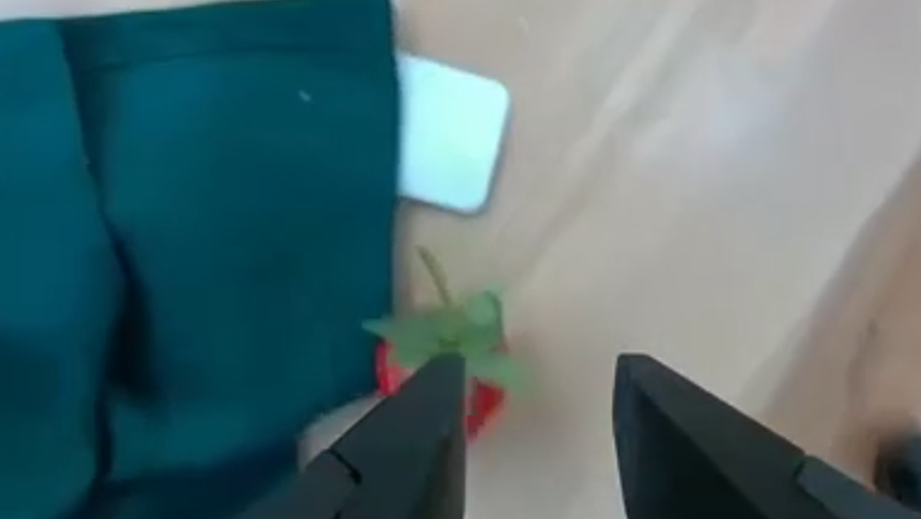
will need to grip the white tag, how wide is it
About 0.027 m

